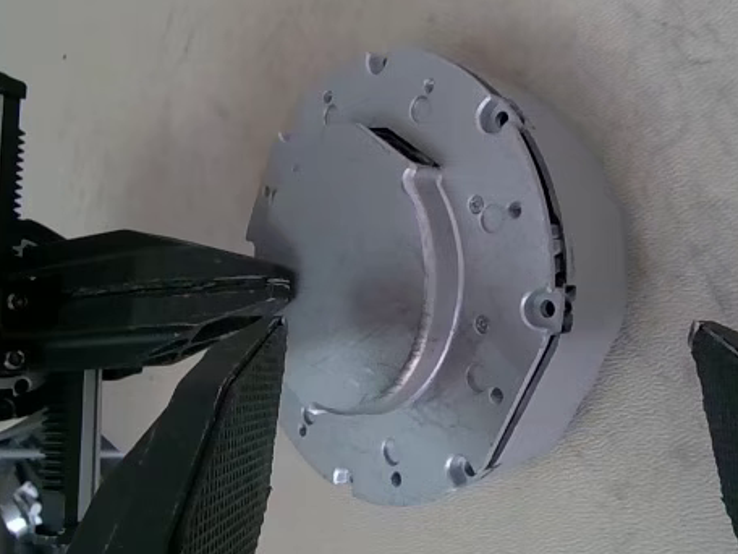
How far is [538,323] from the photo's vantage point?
10.6 centimetres

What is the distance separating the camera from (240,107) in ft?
0.748

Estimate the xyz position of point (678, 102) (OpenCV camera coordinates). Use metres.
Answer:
(0.065, -0.037, 0.127)

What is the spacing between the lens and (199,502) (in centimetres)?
6.8

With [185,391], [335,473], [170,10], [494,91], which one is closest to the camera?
[185,391]

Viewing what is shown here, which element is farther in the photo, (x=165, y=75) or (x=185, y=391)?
(x=165, y=75)

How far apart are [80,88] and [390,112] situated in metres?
0.241

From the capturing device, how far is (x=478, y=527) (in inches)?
6.50

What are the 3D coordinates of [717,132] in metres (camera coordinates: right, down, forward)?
(0.071, -0.029, 0.122)

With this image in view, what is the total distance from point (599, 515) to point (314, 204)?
94 mm

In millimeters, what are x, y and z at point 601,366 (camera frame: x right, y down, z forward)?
(52, 20, 140)

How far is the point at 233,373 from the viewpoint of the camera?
84mm

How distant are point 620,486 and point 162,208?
0.202 metres

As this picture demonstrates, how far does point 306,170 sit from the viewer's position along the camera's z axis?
0.143m

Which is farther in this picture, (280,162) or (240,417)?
(280,162)

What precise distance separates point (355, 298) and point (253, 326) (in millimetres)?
34

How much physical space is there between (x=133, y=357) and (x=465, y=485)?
79 millimetres

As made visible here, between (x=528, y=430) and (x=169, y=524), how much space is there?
0.074m

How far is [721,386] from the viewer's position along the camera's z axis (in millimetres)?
90

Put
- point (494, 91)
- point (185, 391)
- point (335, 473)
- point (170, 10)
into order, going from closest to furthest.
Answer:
point (185, 391) → point (494, 91) → point (335, 473) → point (170, 10)

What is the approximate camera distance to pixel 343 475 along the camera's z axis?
14.1cm

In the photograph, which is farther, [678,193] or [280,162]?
[280,162]

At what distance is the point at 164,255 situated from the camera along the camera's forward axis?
140 mm
